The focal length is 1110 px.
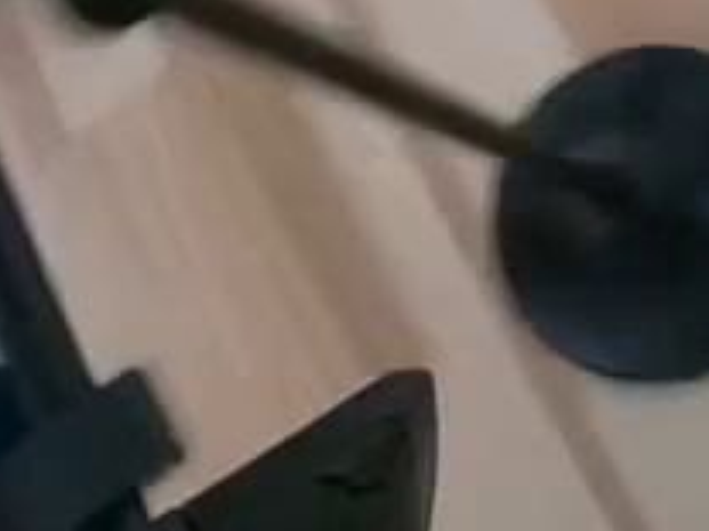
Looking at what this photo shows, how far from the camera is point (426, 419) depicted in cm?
10.0

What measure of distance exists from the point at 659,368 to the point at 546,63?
71 millimetres

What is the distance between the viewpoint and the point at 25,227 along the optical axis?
1.007ft

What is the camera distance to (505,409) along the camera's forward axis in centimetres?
23.6

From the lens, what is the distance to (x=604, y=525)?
0.22 metres

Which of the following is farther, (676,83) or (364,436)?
(676,83)

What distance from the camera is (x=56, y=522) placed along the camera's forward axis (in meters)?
0.27

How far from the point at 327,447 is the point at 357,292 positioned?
0.17 meters

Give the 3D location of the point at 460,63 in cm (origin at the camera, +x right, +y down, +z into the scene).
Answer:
(2.4, -4.5, 24.9)

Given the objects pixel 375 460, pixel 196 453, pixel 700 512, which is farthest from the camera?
pixel 196 453

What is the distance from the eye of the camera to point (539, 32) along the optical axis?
0.24 meters

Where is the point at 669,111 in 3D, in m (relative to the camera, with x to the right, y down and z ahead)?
(0.064, -0.031, 0.216)

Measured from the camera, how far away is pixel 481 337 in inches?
9.44

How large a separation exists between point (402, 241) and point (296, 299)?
30 mm

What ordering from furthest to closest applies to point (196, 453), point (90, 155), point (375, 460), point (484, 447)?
point (90, 155), point (196, 453), point (484, 447), point (375, 460)

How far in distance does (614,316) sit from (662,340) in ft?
0.04

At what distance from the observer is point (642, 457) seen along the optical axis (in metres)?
0.22

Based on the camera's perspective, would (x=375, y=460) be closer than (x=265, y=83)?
Yes

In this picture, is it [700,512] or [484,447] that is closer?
[700,512]

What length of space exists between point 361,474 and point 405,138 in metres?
0.18

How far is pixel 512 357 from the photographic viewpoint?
0.774ft

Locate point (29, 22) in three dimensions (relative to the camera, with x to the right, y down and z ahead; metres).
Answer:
(-0.083, -0.064, 0.313)

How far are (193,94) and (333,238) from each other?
0.180ft
